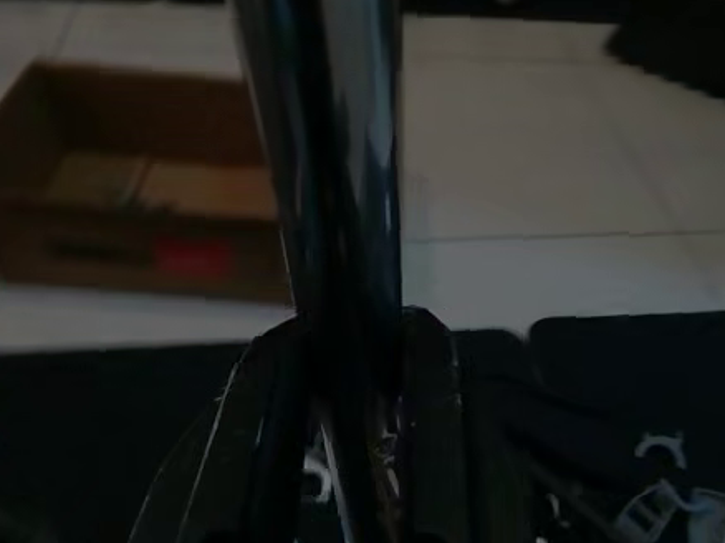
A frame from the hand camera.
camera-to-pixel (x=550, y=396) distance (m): 0.79
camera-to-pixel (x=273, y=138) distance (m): 0.08
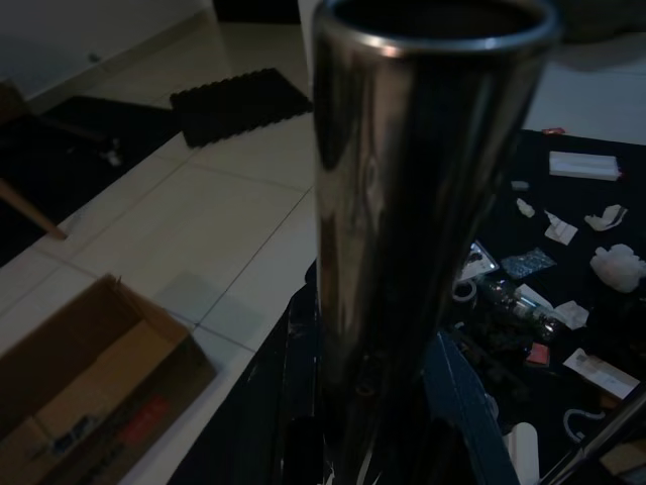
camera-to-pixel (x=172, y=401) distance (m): 0.74
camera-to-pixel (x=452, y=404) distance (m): 0.06
